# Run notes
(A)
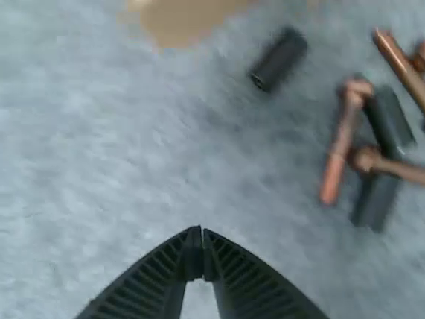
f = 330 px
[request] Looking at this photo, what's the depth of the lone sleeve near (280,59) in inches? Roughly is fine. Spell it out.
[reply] eight inches
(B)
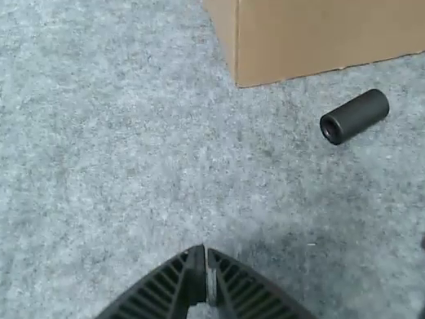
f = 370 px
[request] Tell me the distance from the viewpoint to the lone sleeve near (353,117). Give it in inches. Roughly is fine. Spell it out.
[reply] eight inches
